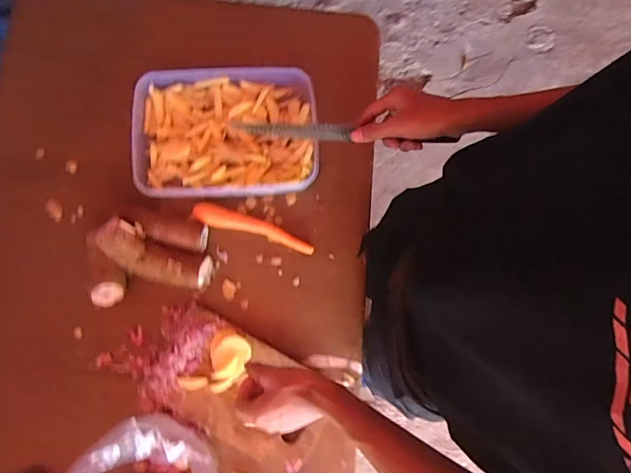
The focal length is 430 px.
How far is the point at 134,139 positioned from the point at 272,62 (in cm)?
26.2

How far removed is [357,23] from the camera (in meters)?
0.74

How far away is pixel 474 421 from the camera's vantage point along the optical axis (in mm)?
308

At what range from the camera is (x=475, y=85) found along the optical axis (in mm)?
1583

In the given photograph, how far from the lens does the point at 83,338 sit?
64.2 centimetres

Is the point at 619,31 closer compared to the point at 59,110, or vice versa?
the point at 59,110

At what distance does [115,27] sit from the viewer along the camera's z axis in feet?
2.37

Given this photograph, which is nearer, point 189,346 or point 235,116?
point 189,346

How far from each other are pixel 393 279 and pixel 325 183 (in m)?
0.27

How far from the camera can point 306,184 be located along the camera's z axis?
2.168 feet

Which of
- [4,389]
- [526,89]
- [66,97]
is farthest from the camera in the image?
[526,89]

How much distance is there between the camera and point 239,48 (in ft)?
2.36

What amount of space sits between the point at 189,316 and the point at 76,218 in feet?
0.77

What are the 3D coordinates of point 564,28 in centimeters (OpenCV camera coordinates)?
(95.6, -79.9, 163.6)

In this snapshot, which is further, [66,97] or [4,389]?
[66,97]

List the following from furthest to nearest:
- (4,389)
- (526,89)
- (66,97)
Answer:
(526,89) > (66,97) > (4,389)

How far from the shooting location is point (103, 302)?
0.63 m

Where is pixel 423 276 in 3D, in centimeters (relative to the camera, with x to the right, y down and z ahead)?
(9.5, 3.5, 37.6)

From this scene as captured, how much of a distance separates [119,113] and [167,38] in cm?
14.9

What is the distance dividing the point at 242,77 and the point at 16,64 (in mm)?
374

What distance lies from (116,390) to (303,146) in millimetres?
459

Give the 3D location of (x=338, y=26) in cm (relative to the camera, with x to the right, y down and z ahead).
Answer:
(3.9, -35.2, 72.8)

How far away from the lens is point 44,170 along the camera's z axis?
27.42 inches
